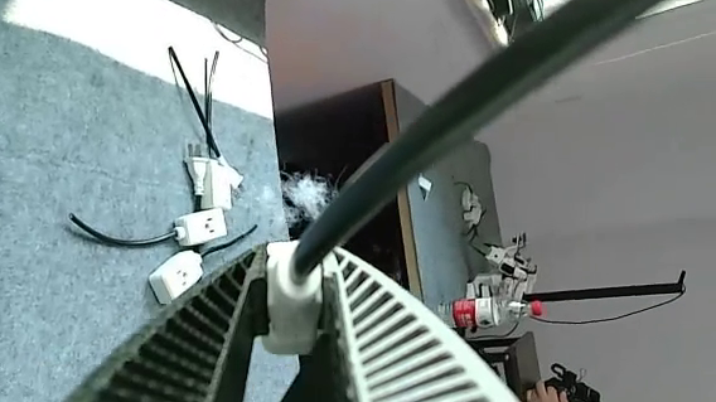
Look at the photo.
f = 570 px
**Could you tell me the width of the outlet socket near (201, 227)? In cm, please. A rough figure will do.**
about 3 cm

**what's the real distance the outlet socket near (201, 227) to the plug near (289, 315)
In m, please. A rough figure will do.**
about 0.42 m

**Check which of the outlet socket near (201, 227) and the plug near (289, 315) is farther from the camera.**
the outlet socket

